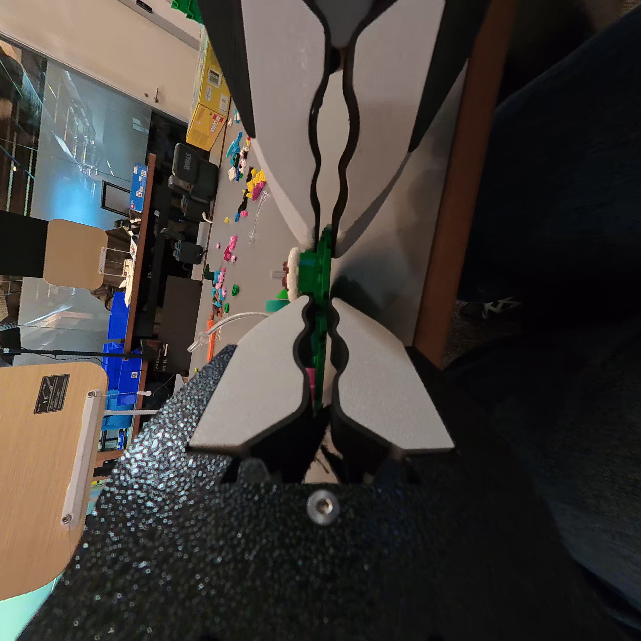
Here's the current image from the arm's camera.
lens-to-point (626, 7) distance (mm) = 631
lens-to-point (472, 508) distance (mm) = 52
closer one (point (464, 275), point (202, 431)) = point (202, 431)
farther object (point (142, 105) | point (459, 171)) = point (142, 105)
